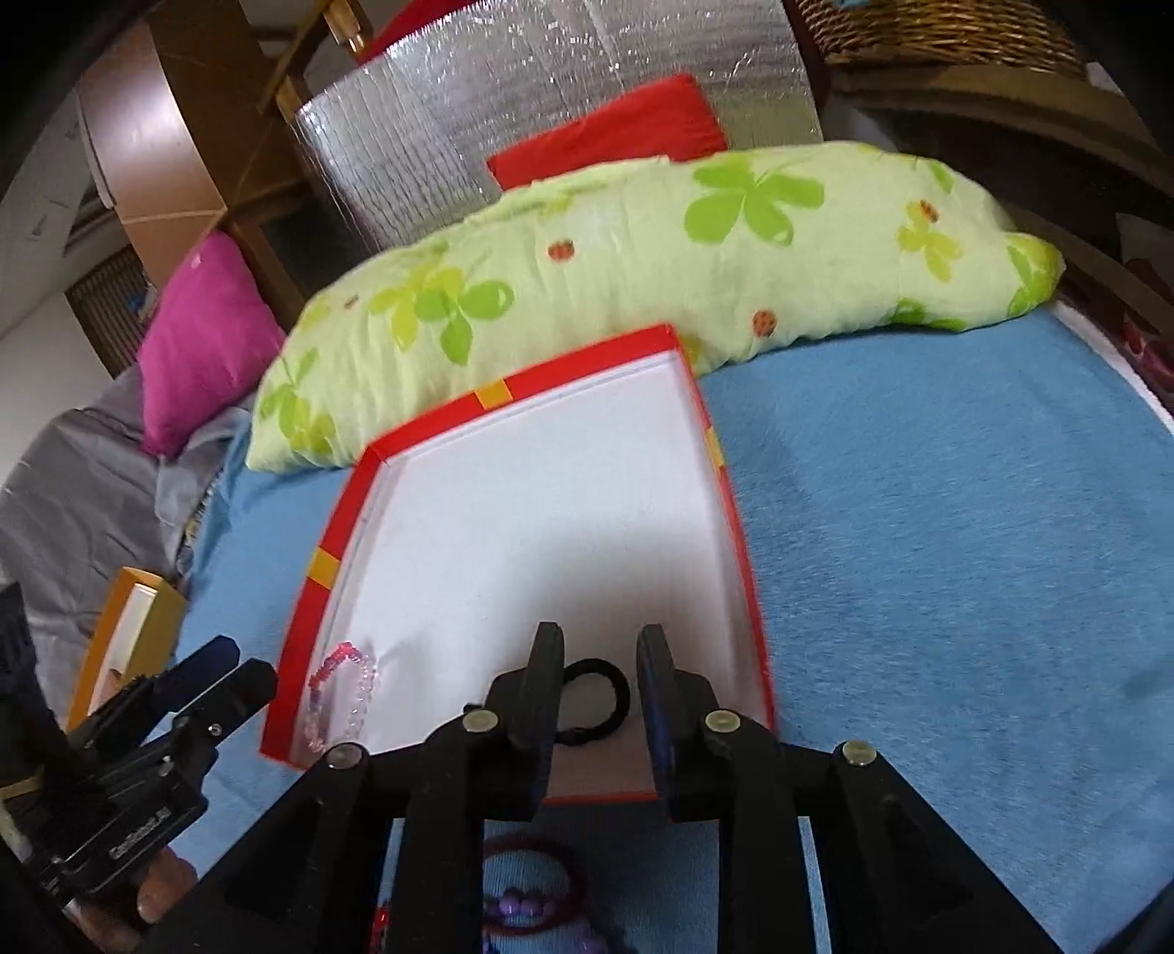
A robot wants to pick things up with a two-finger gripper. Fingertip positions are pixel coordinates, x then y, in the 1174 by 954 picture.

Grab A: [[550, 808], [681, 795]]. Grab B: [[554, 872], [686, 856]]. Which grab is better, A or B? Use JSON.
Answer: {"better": "A", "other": "misses"}

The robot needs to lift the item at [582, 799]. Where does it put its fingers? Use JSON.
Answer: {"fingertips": [[612, 769], [614, 834]]}

